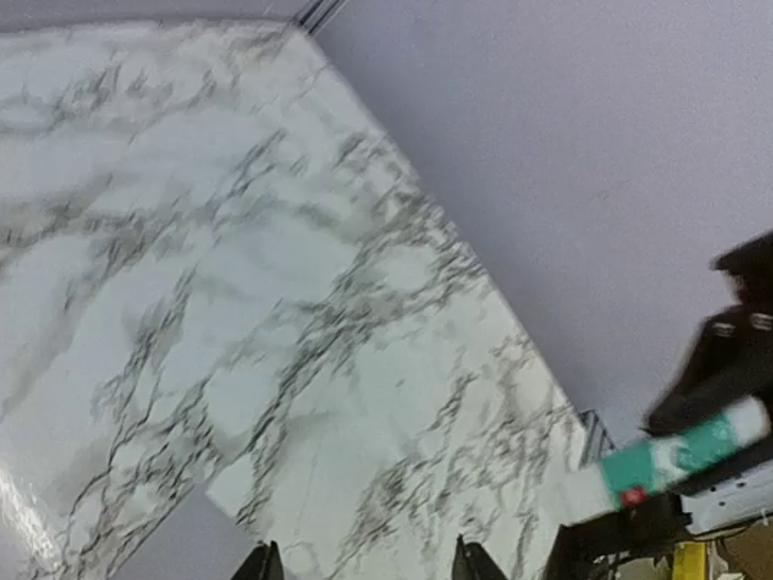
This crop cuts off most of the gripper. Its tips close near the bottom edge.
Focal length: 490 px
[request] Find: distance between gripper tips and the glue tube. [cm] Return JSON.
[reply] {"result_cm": 9.7}
